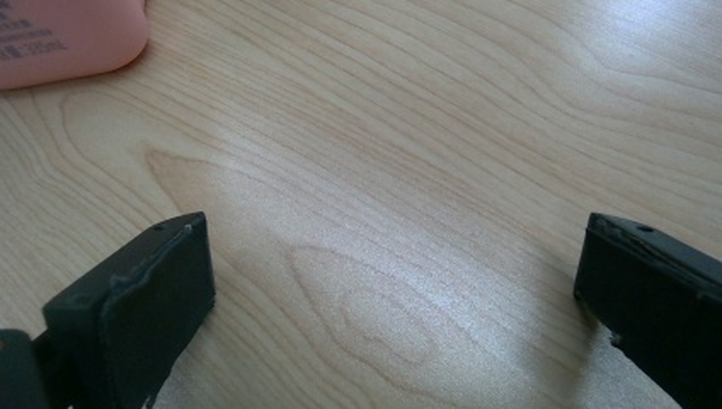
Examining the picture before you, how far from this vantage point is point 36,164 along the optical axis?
0.113 meters

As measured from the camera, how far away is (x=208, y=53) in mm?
135

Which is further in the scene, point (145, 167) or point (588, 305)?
point (145, 167)

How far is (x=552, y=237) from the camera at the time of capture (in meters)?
0.102

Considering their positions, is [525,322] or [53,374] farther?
[525,322]

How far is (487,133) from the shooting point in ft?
0.387

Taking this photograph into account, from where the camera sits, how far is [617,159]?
0.373 ft

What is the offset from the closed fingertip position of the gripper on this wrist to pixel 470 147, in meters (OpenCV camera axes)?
(0.026, -0.024, 0.003)

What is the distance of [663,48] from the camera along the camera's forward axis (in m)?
0.135

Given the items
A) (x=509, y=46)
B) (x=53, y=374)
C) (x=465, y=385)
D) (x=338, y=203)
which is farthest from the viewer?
(x=509, y=46)

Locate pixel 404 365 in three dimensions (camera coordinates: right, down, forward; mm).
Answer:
(10, 38, 88)

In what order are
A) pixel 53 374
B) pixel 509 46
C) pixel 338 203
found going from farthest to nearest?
1. pixel 509 46
2. pixel 338 203
3. pixel 53 374

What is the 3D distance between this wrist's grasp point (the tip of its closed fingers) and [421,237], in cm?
1.3

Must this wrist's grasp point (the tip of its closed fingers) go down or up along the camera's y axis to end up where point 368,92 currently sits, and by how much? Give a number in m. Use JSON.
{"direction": "up", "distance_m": 0.044}

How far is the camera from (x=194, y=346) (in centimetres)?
9.0

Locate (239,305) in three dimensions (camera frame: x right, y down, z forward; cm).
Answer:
(-3.1, 2.6, 9.4)

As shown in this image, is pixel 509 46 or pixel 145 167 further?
pixel 509 46

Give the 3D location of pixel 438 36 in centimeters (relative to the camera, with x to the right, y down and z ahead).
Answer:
(2.9, -6.3, 13.8)

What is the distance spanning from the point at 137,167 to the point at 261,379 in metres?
0.074

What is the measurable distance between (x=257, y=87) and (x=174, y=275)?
0.079 meters

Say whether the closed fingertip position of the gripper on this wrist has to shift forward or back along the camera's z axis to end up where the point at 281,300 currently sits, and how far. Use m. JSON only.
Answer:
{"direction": "back", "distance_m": 0.018}

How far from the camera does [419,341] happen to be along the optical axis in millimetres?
90

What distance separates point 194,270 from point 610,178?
0.117 meters

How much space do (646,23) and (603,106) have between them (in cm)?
5.0

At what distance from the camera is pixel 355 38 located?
0.138 meters

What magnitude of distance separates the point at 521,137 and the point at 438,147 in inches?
1.07

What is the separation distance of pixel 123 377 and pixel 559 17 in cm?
17.3
